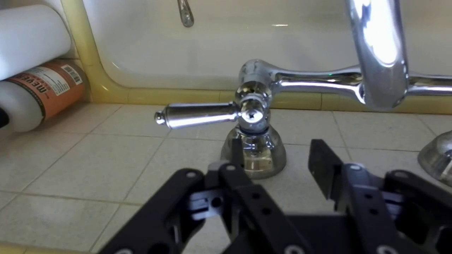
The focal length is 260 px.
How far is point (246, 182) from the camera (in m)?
0.111
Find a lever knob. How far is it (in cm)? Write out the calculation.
Position in the image: (201, 114)
Edges: (154, 116), (238, 114)
Size in the image = sqrt((238 - 154)^2 + (116 - 114)^2) = 84 px
Real size ≈ 6.3 cm
Distance = focal length * real size / size in the image = 260 * 6.3 / 84 = 19.5 cm
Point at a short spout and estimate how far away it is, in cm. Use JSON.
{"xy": [383, 56], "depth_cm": 16.0}
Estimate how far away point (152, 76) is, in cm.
42.3
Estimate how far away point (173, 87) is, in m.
0.419
